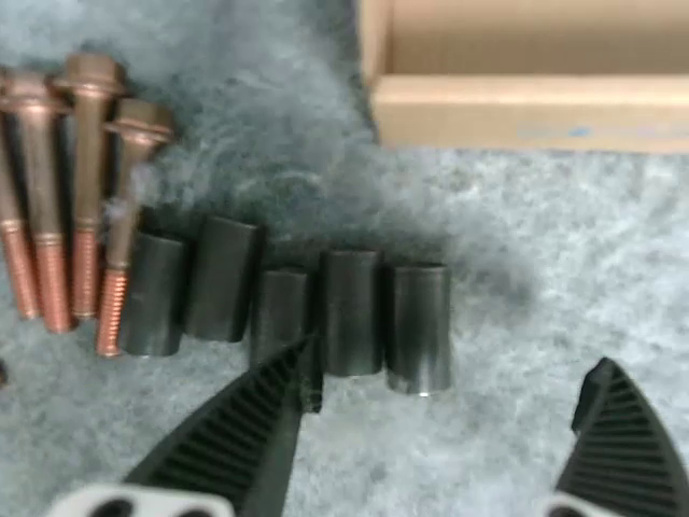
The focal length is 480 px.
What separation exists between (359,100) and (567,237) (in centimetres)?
6.9

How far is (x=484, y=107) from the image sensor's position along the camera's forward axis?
8.8cm

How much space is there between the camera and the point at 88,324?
5.77 inches

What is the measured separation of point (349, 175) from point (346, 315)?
4.0 cm

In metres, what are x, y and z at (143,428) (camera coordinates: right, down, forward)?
(-0.064, 0.051, 0.146)

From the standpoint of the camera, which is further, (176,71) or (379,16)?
(176,71)

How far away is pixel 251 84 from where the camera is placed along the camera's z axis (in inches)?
5.46

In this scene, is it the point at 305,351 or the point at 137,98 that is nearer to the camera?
the point at 305,351

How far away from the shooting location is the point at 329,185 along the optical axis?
0.138 m

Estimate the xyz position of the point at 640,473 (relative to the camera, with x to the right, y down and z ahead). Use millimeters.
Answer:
(48, 36, 82)

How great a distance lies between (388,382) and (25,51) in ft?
0.473

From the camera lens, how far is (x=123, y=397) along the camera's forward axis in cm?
14.7

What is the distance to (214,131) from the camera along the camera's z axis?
0.460 feet

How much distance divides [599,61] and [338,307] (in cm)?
9.5

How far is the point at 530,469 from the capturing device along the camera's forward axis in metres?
0.136

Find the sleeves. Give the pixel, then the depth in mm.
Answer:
(350, 312), 125 mm

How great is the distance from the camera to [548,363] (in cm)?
13.5

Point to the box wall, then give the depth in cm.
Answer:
(528, 108), 8.8 cm

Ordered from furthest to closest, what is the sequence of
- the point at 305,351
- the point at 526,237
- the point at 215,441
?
1. the point at 526,237
2. the point at 305,351
3. the point at 215,441
